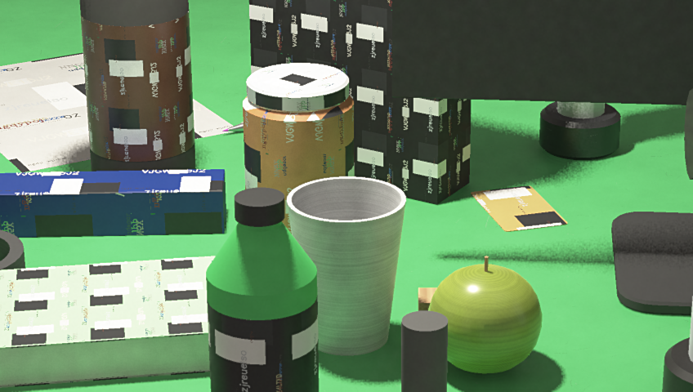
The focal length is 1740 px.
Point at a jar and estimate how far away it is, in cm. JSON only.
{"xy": [297, 127], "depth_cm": 131.8}
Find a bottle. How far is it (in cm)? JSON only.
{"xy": [262, 303], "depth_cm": 102.0}
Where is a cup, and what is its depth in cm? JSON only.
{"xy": [350, 256], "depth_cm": 114.9}
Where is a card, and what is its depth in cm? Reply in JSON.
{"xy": [518, 208], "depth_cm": 142.3}
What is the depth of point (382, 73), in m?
1.418
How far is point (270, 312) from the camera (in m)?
1.023
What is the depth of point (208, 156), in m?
1.541
